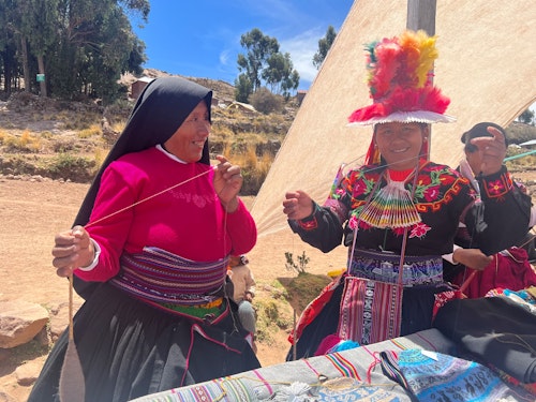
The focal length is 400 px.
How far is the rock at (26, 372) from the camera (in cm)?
235.2
